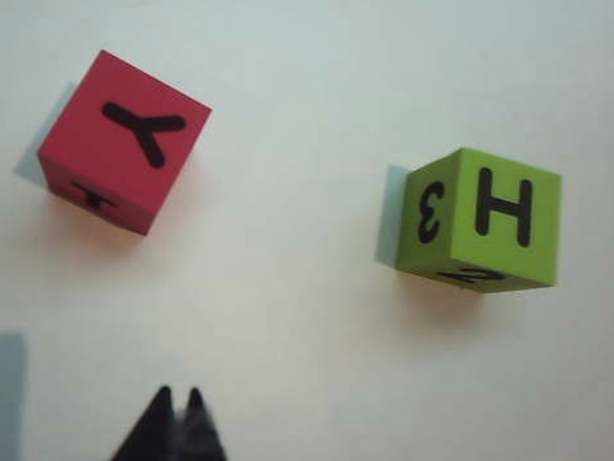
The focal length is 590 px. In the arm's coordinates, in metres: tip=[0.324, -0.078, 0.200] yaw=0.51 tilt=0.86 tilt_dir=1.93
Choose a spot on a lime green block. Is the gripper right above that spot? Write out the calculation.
Lime green block: pixel (479, 225)
Spot straight below the gripper: (140, 394)
Offset right in the picture ≈ 0.135 m
Offset up in the picture ≈ 0.071 m
Picture right, in the arm's axes = (cos(yaw), sin(yaw)) = (cos(0.51), sin(0.51)) = (0.873, 0.488)
Picture up, in the arm's axes = (-sin(yaw), cos(yaw)) = (-0.488, 0.873)
Move = offset right · picture right + offset up · picture up = 0.135 · (0.873, 0.488) + 0.071 · (-0.488, 0.873) = (0.083, 0.128) m
Goal = tip + move = (0.324, -0.078) + (0.083, 0.128) = (0.407, 0.050) m
Distance to move = √(0.083² + 0.128²) = 0.153 m
Lined up (within 0.02 m)? 0.153 ≥ 0.02, so no
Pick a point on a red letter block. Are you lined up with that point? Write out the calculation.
Red letter block: pixel (116, 148)
Spot straight below the gripper: (140, 394)
Offset right in the picture ≈ -0.019 m
Offset up in the picture ≈ 0.087 m
Picture right, in the arm's axes = (cos(yaw), sin(yaw)) = (cos(0.51), sin(0.51)) = (0.873, 0.488)
Picture up, in the arm's axes = (-sin(yaw), cos(yaw)) = (-0.488, 0.873)
Move = offset right · picture right + offset up · picture up = -0.019 · (0.873, 0.488) + 0.087 · (-0.488, 0.873) = (-0.059, 0.067) m
Goal = tip + move = (0.324, -0.078) + (-0.059, 0.067) = (0.265, -0.011) m
Distance to move = √((-0.059)² + 0.067²) = 0.089 m
Lined up (within 0.02 m)? 0.089 ≥ 0.02, so no
